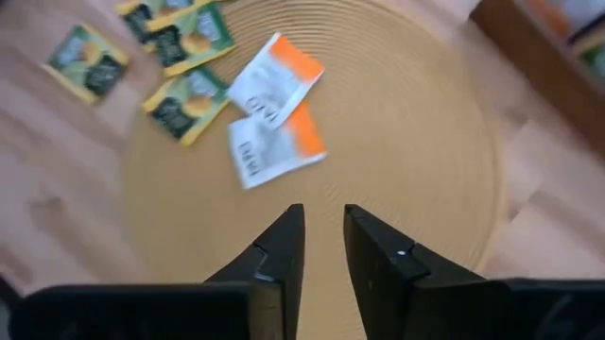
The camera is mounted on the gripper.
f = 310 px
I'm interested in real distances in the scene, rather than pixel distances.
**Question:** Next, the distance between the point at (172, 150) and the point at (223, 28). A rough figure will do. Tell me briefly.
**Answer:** Around 13 cm.

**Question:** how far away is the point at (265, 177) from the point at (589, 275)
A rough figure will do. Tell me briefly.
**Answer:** Close to 30 cm.

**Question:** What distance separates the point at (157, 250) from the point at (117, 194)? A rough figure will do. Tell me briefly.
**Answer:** Roughly 7 cm in a straight line.

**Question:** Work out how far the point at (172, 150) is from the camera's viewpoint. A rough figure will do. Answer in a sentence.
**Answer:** I'd estimate 31 cm.

